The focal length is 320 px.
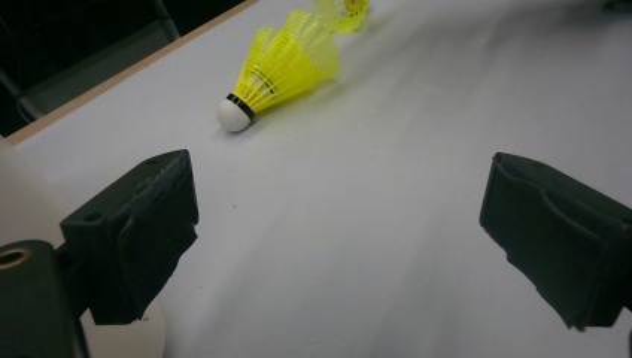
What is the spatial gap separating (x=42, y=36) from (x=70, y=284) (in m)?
1.784

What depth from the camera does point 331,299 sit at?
14.9 cm

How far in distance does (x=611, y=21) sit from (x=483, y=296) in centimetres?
30.3

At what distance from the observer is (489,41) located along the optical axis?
29.6 cm

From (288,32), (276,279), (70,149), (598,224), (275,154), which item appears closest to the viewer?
(598,224)

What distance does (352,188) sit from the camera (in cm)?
19.6

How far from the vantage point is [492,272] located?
0.469ft

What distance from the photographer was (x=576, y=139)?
19.0 cm

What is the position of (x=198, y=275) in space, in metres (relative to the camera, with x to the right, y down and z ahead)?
(-0.061, 0.052, 0.172)

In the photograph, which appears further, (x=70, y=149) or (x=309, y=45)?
(x=70, y=149)

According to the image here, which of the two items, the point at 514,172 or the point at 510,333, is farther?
the point at 510,333

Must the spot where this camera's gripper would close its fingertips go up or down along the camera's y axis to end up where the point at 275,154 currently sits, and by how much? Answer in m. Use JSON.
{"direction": "up", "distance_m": 0.024}

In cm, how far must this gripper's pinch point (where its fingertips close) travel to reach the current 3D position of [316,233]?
6.9

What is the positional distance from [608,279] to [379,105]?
0.208m

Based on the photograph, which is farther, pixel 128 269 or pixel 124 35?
pixel 124 35

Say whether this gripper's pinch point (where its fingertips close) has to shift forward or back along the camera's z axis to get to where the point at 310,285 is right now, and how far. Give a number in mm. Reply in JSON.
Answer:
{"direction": "forward", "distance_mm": 43}

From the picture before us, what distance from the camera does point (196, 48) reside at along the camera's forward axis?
1.421 feet

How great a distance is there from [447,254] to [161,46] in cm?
189.3

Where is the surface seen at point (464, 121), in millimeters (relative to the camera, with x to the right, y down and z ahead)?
(103, -39, 221)

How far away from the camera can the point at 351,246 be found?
0.547 feet

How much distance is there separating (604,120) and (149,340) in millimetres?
274

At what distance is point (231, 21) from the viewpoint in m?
0.487

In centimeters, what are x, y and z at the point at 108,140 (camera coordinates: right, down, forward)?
(-19.3, -3.5, 30.0)

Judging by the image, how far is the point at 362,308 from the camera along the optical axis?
143 millimetres

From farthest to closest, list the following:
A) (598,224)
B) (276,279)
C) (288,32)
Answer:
(288,32) → (276,279) → (598,224)

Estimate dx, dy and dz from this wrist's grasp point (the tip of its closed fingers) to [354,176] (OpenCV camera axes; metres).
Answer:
(0.014, -0.008, 0.090)
